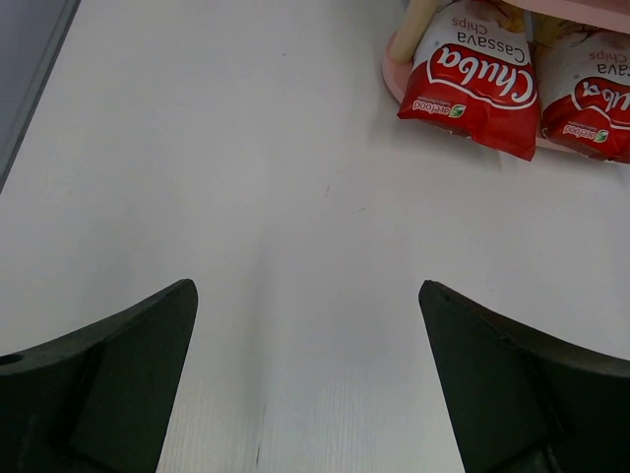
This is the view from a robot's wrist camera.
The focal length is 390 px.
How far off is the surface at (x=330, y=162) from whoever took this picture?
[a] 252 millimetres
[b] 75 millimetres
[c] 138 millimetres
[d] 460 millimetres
d
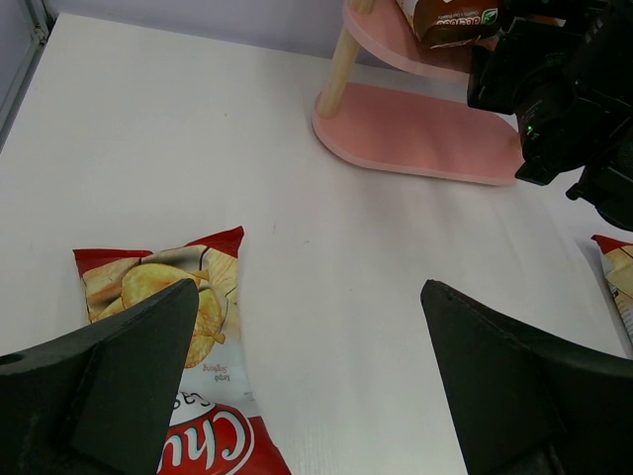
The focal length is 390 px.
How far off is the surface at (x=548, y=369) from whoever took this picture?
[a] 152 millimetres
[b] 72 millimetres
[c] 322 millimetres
b
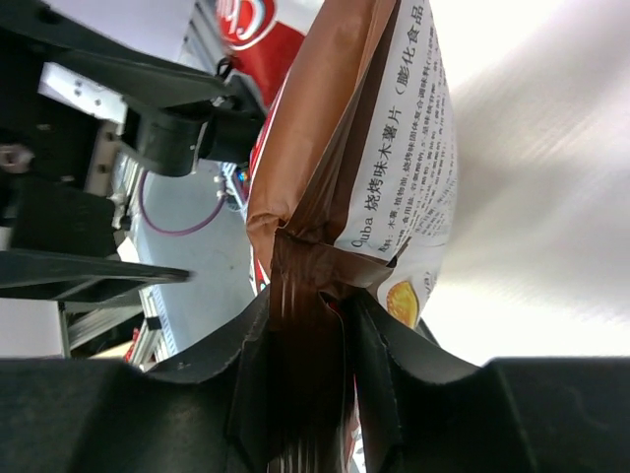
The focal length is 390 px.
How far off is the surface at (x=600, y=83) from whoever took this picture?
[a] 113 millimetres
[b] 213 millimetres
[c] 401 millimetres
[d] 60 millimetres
b
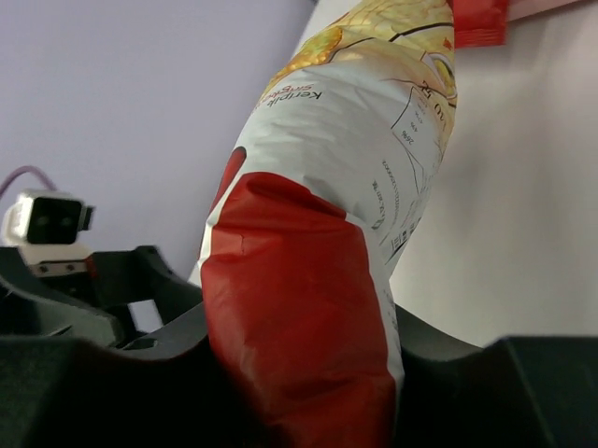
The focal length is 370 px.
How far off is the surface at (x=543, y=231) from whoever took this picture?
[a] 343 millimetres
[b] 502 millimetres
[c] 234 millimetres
c
